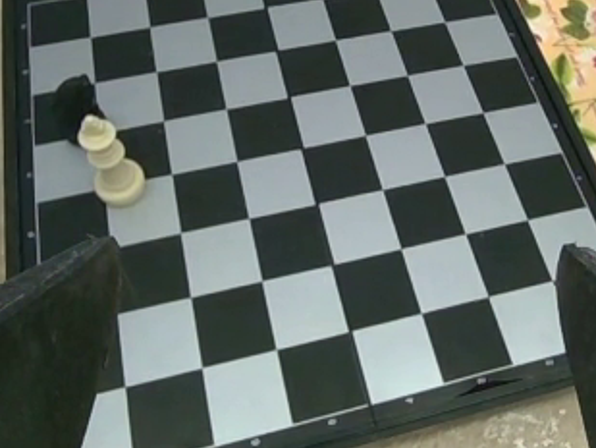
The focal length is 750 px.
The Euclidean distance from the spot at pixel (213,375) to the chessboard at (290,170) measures 0.114 m.
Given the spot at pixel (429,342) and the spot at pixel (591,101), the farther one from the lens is the spot at pixel (591,101).
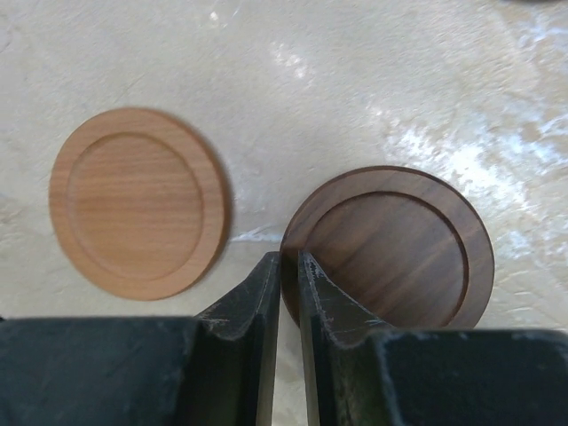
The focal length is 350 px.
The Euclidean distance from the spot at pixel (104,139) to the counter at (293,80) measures 0.090 m.
